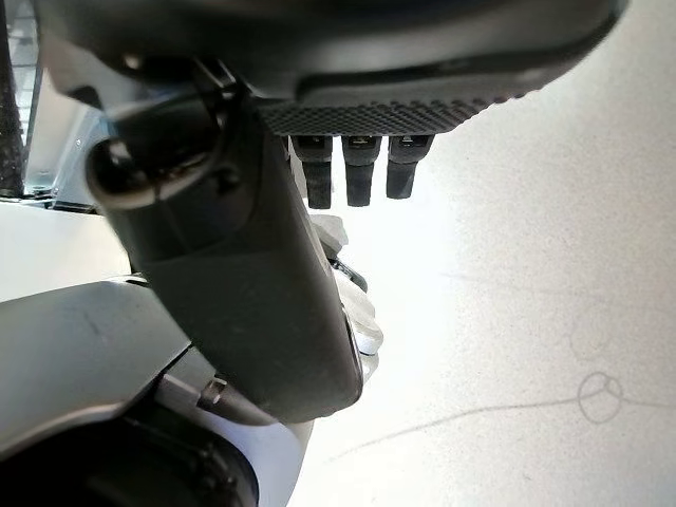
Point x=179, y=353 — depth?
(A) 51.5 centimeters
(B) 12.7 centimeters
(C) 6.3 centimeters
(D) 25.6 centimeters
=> (B)
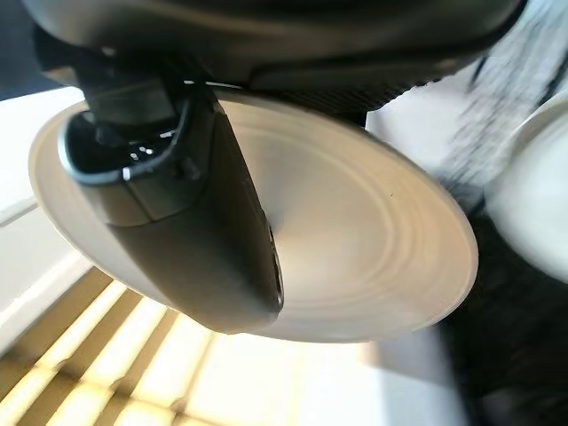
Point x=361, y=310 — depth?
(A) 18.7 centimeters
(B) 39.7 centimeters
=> (A)
